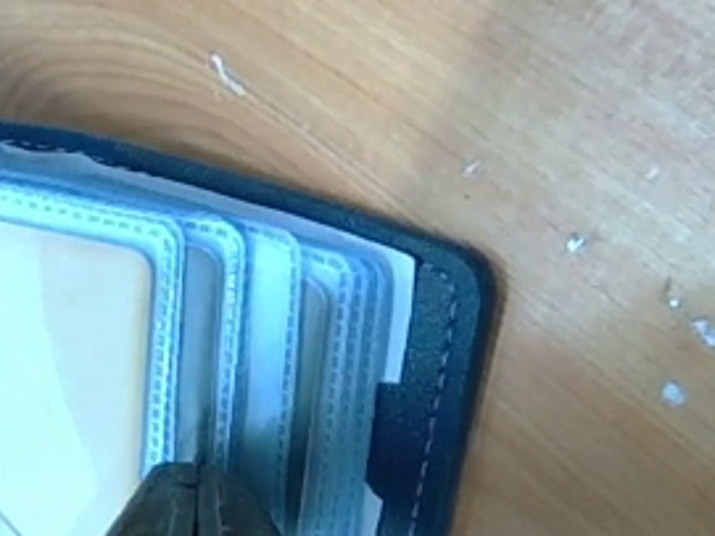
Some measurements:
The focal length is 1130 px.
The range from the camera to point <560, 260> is 0.125m.
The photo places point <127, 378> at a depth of 0.144m.
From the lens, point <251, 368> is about 0.139m away.
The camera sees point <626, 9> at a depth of 0.115m.
